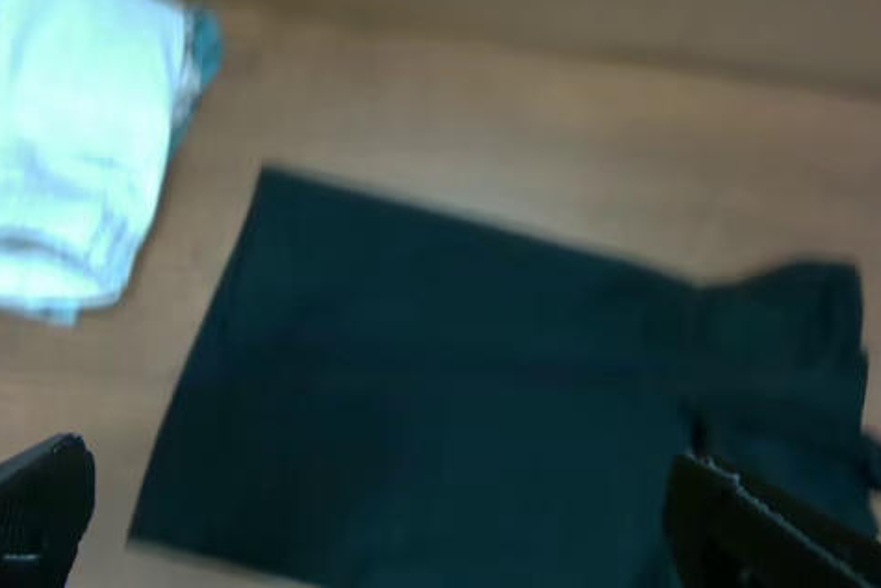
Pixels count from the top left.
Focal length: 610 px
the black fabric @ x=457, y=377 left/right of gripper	right
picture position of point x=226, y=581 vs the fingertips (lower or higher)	lower
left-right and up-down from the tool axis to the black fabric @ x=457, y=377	right by 6 cm / down by 25 cm
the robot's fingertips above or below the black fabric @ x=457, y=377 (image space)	below
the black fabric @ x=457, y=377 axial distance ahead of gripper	35 cm
